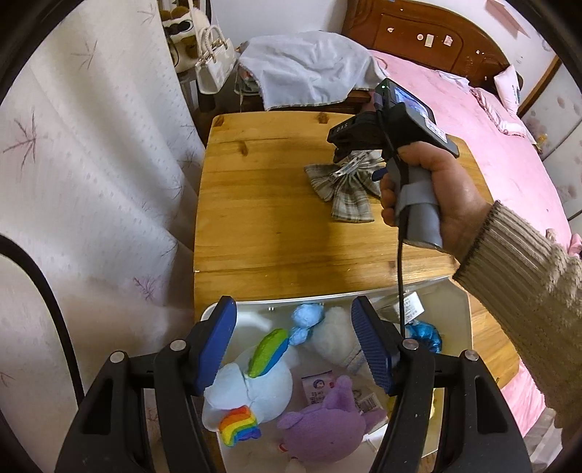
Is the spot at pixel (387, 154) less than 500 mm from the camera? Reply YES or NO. YES
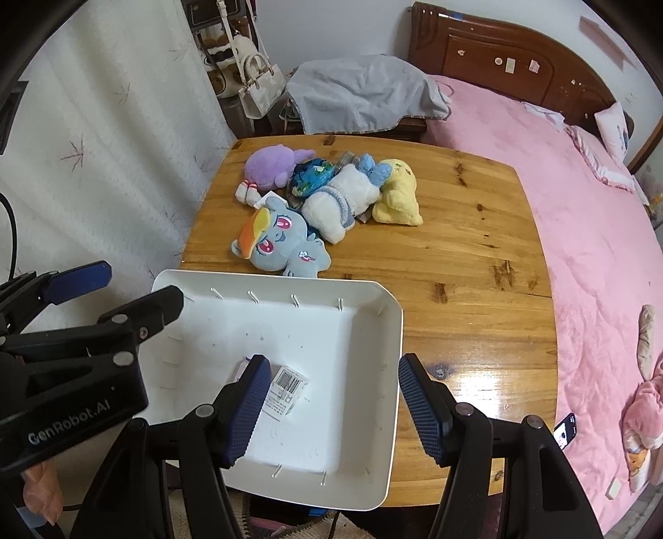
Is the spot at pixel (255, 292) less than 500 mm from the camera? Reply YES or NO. YES
